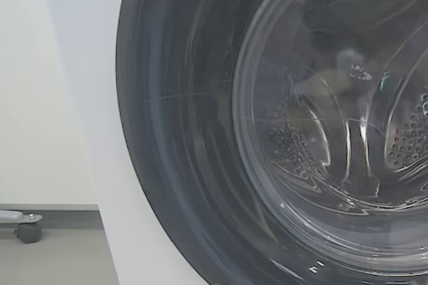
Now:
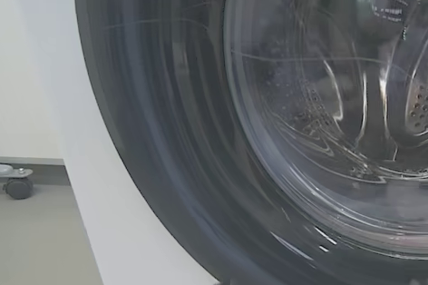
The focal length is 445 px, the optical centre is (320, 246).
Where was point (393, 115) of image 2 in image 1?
[374, 156]
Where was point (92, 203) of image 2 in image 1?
[119, 241]
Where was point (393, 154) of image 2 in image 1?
[375, 190]
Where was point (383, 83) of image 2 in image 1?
[363, 129]
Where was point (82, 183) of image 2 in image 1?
[111, 225]
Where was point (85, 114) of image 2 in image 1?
[116, 168]
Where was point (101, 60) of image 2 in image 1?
[133, 126]
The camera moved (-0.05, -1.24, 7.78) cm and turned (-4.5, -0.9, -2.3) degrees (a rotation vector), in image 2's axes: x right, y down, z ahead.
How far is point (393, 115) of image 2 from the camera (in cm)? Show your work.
Match in image 1: (374, 156)
Lens distortion: small
With the camera's turn undone = (374, 156) rotated by (4.5, 0.9, 2.3) degrees = (387, 121)
Disparity in x = 387 - 393 = -6 px, too small to triangulate
Depth by eye ≈ 40.3 cm
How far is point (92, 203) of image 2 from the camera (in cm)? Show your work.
Match in image 1: (119, 241)
Lens distortion: small
With the camera's turn undone = (119, 241) rotated by (4.5, 0.9, 2.3) degrees = (128, 198)
Disparity in x = 128 - 92 = 36 px
Pixels from centre = 128 - 320 = -192 px
Depth = (focal length · move right - pixels from centre · move ahead) / disparity = (445 · (-0.05) - (-192) · 7.78) / 36 = (-22.25 - (-1493.76)) / 36 = 1471.51 / 36 = 40.9 cm
